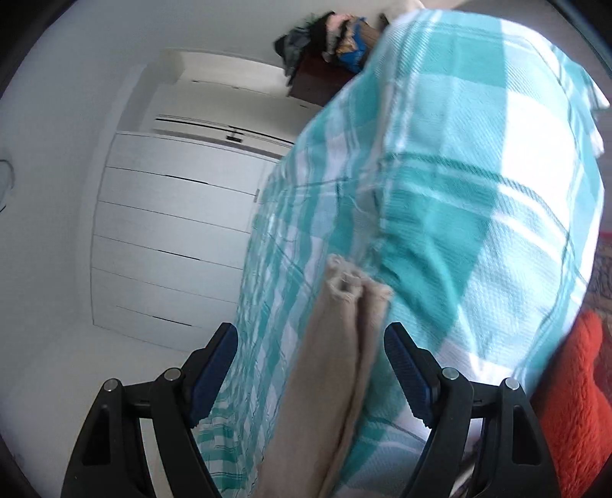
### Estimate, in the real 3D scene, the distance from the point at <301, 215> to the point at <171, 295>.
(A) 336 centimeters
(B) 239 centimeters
B

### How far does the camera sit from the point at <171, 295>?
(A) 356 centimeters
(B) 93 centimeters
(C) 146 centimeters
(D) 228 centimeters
D

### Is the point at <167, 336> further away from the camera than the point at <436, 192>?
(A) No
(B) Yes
B

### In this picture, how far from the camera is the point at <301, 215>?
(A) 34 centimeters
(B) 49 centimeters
B

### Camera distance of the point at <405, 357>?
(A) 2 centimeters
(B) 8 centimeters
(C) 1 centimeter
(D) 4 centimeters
B

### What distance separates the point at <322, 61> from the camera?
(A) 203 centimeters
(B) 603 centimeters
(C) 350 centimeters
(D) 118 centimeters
D

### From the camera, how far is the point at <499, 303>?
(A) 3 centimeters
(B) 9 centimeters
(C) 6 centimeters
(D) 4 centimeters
B

